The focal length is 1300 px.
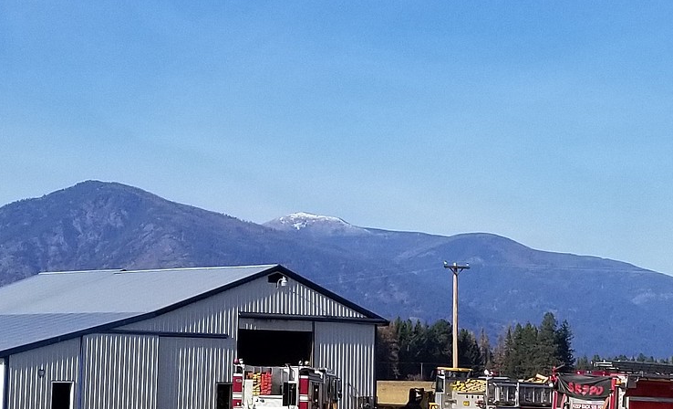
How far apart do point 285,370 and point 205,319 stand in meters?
10.6

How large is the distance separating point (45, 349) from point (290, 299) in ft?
35.5

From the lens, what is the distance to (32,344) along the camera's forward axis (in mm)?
44750

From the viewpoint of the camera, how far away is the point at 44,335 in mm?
46379

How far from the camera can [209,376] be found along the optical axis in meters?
49.1

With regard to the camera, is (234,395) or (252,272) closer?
(234,395)

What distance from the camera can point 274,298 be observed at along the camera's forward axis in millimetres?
51778

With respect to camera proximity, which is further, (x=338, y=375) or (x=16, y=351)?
(x=338, y=375)

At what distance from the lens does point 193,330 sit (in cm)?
4901

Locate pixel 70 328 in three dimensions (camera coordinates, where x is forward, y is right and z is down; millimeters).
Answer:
(47596, -9603, 4479)

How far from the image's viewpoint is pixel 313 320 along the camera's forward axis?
52.6m

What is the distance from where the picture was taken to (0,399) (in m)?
43.9

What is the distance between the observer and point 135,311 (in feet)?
160

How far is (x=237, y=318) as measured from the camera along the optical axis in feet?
166

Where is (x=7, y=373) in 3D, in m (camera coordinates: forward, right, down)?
(43.98, -10.95, 5.65)

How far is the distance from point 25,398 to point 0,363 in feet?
4.83

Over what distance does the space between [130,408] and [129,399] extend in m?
0.33

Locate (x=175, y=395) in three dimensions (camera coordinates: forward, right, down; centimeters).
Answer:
(4789, -589, 700)

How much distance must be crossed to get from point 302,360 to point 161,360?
31.3 feet

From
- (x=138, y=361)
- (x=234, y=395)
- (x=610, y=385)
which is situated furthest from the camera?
(x=138, y=361)

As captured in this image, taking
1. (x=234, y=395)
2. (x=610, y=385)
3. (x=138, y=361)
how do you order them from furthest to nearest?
(x=138, y=361)
(x=234, y=395)
(x=610, y=385)

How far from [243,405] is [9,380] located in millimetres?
9311

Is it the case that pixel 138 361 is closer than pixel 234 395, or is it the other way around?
pixel 234 395
